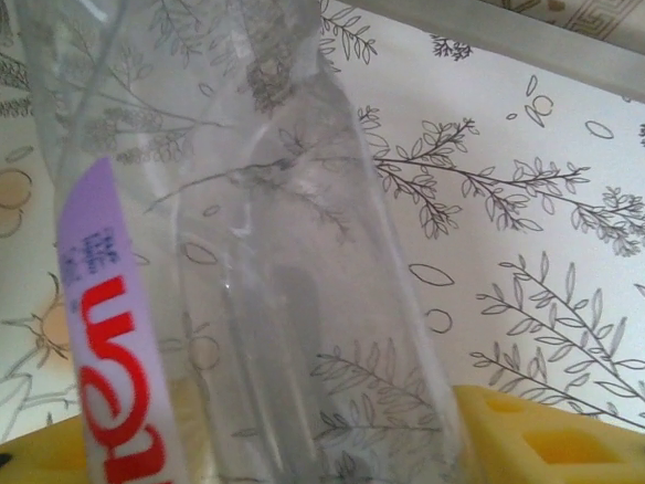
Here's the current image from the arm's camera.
(1) I'm trying to tell which is farther from the camera, pixel (x=615, y=38) or pixel (x=235, y=55).
Solution: pixel (x=615, y=38)
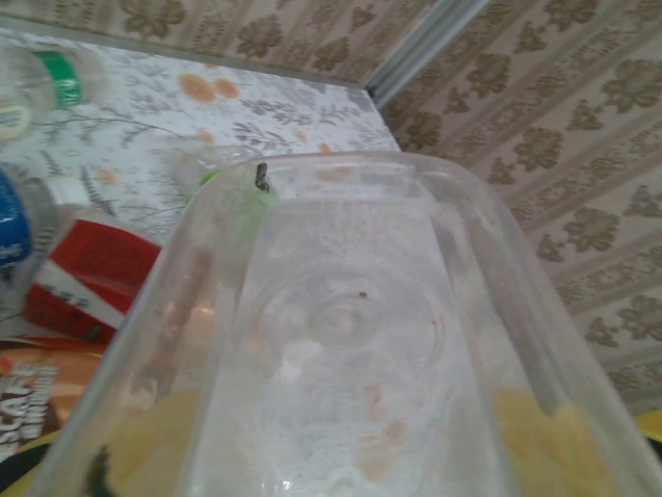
(2) I'm trying to tell which is farther from the camera, pixel (x=526, y=89) or pixel (x=97, y=183).
Solution: pixel (x=526, y=89)
